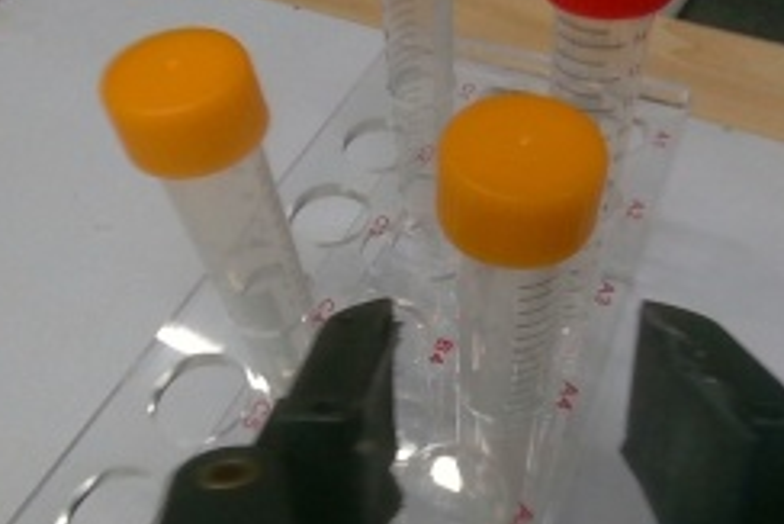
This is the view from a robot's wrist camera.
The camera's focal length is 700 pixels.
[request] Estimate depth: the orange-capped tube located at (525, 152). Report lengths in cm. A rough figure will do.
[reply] Roughly 8 centimetres.
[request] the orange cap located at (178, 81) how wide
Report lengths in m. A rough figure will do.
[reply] Roughly 0.02 metres.
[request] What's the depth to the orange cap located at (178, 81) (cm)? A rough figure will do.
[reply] Roughly 9 centimetres.
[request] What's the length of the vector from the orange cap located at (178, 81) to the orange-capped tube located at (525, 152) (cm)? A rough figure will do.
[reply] Roughly 5 centimetres.
